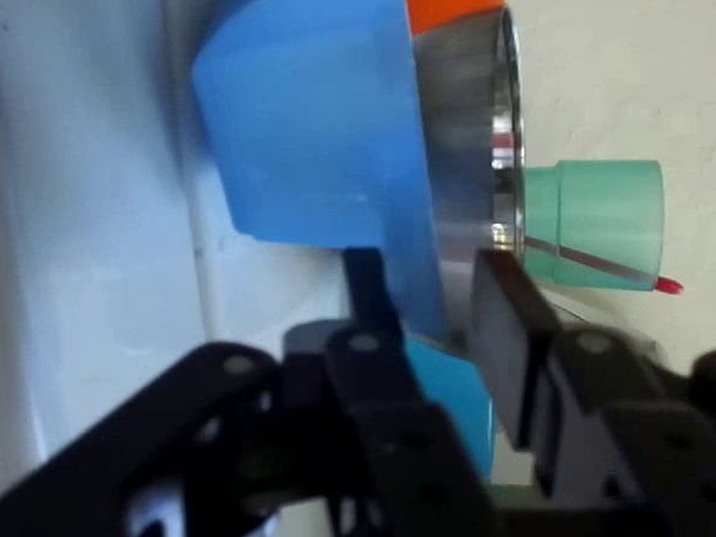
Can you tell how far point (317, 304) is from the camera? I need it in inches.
11.6 in.

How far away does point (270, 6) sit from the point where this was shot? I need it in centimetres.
17.5 cm.

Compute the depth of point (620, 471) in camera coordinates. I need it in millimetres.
102 mm.

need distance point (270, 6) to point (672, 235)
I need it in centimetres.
71.4 cm.

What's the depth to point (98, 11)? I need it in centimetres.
15.4 cm.

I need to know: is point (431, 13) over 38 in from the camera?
No.

